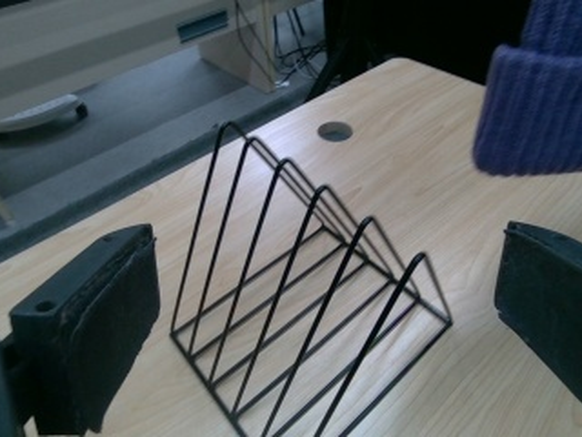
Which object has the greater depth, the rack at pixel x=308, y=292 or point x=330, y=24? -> point x=330, y=24
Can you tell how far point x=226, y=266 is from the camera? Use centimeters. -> 40.0
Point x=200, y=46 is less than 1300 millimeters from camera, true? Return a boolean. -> False
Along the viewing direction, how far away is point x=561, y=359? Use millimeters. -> 75
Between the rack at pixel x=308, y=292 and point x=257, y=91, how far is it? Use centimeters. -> 157.6
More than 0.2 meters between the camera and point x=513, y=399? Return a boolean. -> True
